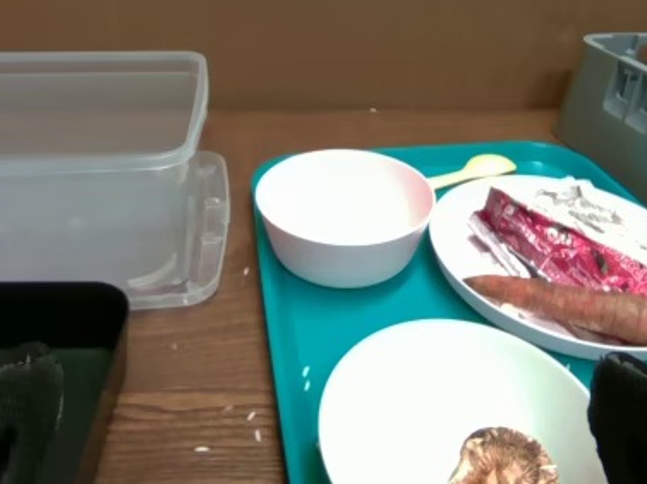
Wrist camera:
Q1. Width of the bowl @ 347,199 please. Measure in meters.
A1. 0.109 m

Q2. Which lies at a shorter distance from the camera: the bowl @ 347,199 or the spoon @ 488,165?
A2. The bowl

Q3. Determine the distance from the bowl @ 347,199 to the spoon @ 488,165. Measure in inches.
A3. 5.9 in

